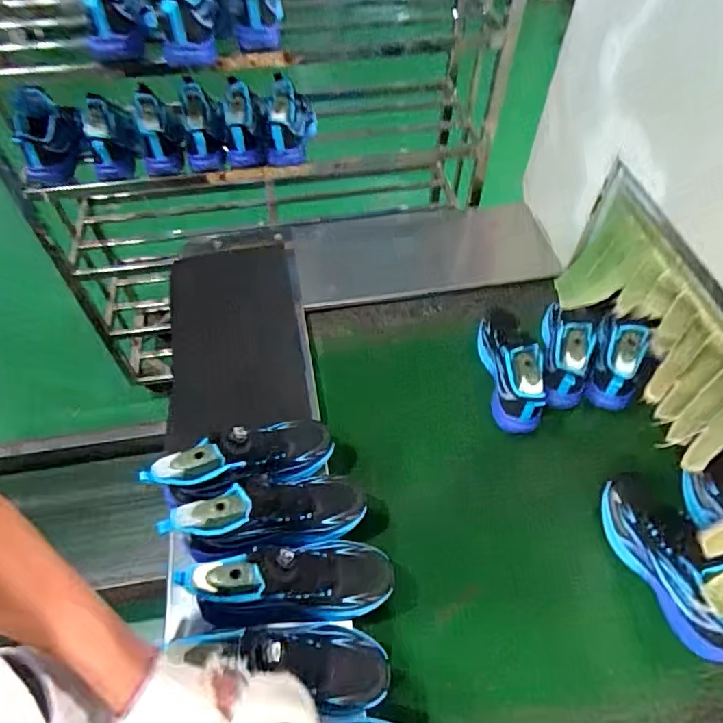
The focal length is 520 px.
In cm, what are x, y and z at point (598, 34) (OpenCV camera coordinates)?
(39.5, -54.4, 86.3)

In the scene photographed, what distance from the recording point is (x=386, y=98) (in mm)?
1263

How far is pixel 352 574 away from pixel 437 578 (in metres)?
0.178

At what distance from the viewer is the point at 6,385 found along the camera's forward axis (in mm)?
1677

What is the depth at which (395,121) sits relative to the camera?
1.259 meters

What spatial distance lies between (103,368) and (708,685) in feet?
5.446

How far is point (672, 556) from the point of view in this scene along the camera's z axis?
0.676m

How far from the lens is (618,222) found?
0.879m

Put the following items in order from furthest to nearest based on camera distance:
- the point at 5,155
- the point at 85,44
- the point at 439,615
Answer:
1. the point at 5,155
2. the point at 85,44
3. the point at 439,615

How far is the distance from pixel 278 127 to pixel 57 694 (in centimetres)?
93.0

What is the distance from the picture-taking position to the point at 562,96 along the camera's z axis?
3.248ft

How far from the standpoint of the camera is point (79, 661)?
0.418m

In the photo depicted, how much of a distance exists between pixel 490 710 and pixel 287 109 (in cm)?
103.3

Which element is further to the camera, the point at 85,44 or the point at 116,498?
the point at 116,498

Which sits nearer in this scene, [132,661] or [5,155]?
[132,661]

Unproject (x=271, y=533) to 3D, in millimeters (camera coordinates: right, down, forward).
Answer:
(-118, 225, 680)

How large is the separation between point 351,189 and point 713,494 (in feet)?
3.523

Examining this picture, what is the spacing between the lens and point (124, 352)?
1550mm

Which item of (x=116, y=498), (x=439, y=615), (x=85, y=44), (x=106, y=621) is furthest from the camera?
(x=116, y=498)

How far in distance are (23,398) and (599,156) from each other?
1.749 meters

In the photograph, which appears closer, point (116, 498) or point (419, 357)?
point (419, 357)

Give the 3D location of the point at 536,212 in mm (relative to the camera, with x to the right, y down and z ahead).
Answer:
(404, -344, 1199)

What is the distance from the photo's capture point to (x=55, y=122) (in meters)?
0.988
